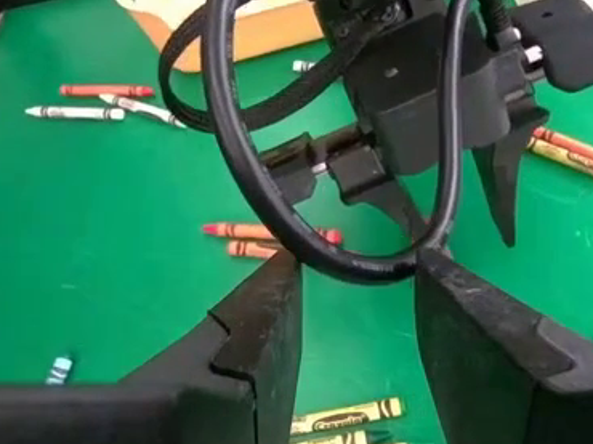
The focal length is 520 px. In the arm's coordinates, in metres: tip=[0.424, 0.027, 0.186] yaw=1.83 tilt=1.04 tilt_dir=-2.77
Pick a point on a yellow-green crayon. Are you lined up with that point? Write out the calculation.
Yellow-green crayon: at (356, 415)
Going straight down, the gripper lands at: (369, 275)
Error right in the image ~ -0.026 m
Error up in the image ~ 0.017 m (as if seen from straight overhead; perspective puts the point's pixel below the landing spot)
Image right, in the arm's axes = (cos(yaw), sin(yaw)) = (cos(1.83), sin(1.83)) = (-0.256, 0.967)
Image up, in the arm's axes = (-sin(yaw), cos(yaw)) = (-0.967, -0.256)
Move = error right * image right + error up * image up = -0.026 * (-0.256, 0.967) + 0.017 * (-0.967, -0.256) = (-0.010, -0.029) m
New position = tip + move = (0.424, 0.027) + (-0.010, -0.029) = (0.414, -0.002) m
Length of the move = sqrt((-0.010)**2 + (-0.029)**2) = 0.031 m
Lined up (within 0.02 m)? 0.031 >= 0.02, so no
